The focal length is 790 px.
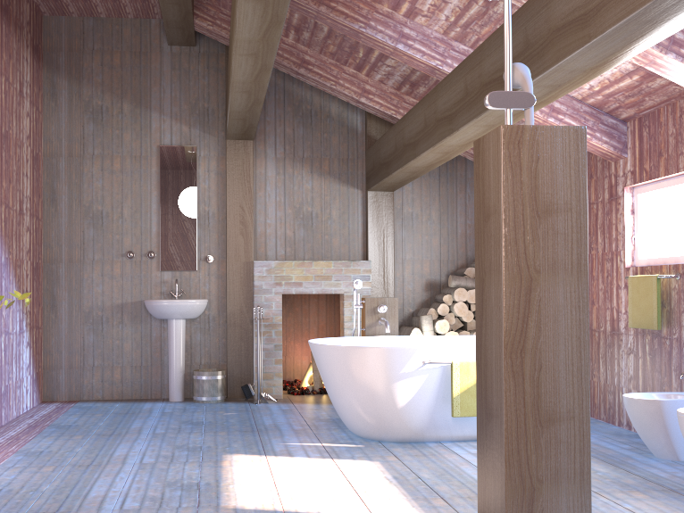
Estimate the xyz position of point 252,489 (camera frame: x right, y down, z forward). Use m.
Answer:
(-0.46, 1.18, 3.97)

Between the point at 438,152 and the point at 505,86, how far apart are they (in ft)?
9.88

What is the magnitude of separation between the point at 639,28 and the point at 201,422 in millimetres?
4286

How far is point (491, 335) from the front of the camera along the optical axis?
2.38 m

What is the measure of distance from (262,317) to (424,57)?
283cm

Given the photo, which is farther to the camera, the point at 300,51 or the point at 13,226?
the point at 300,51

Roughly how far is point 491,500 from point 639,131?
3994 mm

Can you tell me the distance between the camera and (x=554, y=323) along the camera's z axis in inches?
90.7

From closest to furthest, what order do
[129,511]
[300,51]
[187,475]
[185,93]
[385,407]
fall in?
[129,511]
[187,475]
[385,407]
[300,51]
[185,93]

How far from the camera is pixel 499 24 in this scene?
17.0 ft

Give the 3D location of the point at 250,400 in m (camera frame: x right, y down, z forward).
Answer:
(-0.85, 1.33, 7.29)

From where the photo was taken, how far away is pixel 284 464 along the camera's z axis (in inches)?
180

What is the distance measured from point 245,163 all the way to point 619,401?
391 cm

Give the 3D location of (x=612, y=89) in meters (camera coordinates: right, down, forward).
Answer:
(1.80, -1.11, 5.42)

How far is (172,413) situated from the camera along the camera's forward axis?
648 cm

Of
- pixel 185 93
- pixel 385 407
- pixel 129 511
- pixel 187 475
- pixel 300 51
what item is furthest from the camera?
pixel 185 93

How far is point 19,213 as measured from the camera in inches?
255

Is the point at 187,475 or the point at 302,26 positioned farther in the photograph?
the point at 302,26

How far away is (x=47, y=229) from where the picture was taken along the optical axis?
24.0ft

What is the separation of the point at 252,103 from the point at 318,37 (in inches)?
40.1

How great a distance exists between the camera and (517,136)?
91.0 inches

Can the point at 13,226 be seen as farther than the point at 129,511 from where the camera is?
Yes

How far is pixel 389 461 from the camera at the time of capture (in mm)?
4646
